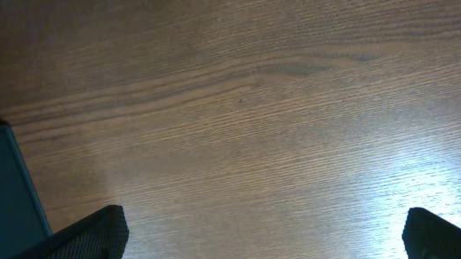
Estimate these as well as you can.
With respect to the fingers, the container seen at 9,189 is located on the left.
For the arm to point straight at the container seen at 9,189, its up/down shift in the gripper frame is 0.09 meters down.
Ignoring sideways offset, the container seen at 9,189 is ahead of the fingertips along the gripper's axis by 0.13 meters.
